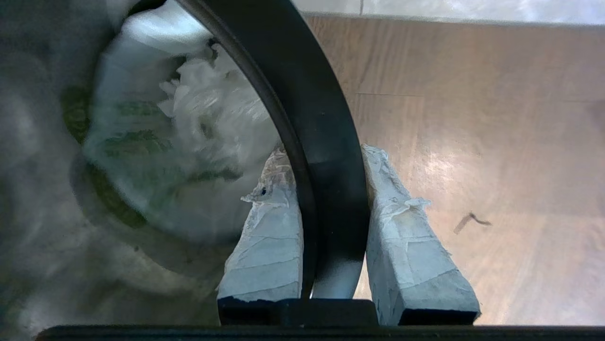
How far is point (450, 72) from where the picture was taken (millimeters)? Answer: 559 millimeters.
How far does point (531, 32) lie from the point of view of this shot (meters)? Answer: 0.544 meters.
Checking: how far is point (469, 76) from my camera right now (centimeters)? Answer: 56.1 centimeters.
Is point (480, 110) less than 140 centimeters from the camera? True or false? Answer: True.
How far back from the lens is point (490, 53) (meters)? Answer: 0.551 meters.
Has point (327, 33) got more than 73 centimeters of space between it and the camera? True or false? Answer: False.
